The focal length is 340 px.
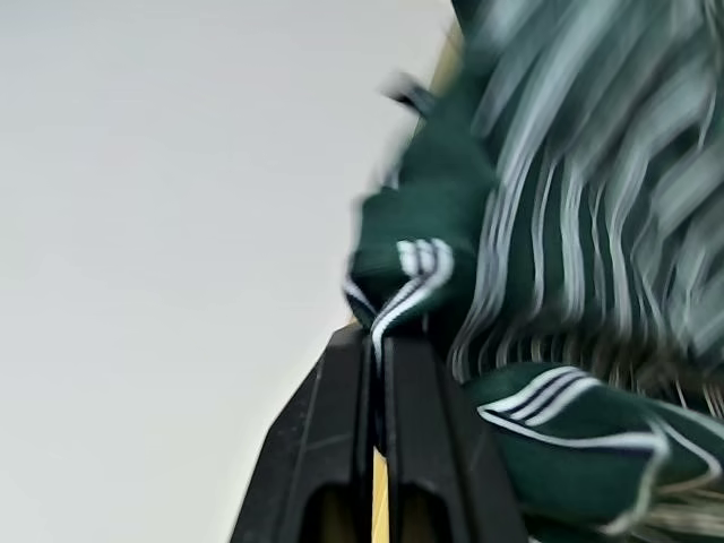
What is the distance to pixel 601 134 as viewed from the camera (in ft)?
0.554

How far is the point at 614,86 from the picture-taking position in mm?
164

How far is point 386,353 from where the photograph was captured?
73 mm

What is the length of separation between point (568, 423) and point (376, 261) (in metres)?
0.055

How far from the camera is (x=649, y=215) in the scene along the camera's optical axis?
0.566 feet

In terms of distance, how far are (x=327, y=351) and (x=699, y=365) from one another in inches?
8.02

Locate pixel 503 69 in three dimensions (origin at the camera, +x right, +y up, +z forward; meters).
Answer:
(0.057, 0.094, 0.144)

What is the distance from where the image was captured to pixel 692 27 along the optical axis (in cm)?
16.3

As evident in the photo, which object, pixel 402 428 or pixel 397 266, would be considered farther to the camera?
pixel 397 266

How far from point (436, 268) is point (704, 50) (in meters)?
0.208

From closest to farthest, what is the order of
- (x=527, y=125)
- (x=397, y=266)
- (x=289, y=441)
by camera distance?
(x=289, y=441)
(x=397, y=266)
(x=527, y=125)

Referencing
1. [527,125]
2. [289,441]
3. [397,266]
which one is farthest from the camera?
[527,125]

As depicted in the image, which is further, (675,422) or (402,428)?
(675,422)

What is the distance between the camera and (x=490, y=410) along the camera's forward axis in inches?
3.20

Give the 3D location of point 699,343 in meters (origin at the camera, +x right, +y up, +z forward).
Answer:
(0.166, -0.025, 0.170)

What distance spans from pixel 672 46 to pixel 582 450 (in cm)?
20.9

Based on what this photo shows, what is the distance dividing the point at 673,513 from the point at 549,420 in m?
0.056

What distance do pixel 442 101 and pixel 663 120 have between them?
0.135 metres

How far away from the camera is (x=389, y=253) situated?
0.082 metres

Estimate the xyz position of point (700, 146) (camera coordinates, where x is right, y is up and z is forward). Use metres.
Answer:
(0.171, 0.075, 0.173)

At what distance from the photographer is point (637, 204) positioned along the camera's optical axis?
0.562ft

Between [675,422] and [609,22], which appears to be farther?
[609,22]

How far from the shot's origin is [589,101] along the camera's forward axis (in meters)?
0.161
